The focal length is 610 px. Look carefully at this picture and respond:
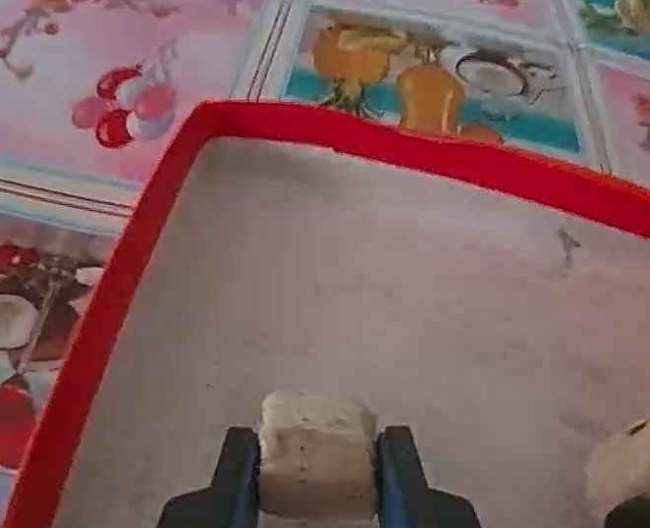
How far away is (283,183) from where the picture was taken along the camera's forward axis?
0.19 metres

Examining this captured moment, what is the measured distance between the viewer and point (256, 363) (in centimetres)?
15.7

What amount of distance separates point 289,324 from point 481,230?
7.1 cm

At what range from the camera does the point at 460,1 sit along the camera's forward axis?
0.924 feet

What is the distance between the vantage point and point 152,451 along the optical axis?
140mm

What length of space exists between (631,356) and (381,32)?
0.569ft

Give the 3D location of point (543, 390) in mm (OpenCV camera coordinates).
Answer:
(63, 36, 162)

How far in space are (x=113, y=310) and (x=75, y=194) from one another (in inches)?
2.48

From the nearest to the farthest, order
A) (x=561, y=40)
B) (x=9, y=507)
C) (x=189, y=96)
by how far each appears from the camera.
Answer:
1. (x=9, y=507)
2. (x=189, y=96)
3. (x=561, y=40)

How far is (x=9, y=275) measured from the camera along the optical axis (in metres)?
0.17

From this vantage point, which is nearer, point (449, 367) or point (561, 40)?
point (449, 367)

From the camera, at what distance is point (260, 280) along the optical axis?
0.17m

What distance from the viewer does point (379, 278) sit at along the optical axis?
0.581ft

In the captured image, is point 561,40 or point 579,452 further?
point 561,40

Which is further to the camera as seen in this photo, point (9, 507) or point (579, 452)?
point (579, 452)

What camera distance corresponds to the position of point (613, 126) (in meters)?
0.24

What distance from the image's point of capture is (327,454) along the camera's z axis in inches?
4.03

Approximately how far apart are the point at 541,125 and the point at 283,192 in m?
0.12

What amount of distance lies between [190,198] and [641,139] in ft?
0.63

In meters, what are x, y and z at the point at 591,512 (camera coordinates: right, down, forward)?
(0.072, 0.066, 0.142)

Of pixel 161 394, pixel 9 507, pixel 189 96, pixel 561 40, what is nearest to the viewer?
pixel 9 507

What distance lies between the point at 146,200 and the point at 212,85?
8.8 centimetres

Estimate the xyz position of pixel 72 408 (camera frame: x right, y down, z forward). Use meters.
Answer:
(-0.059, 0.033, 0.128)
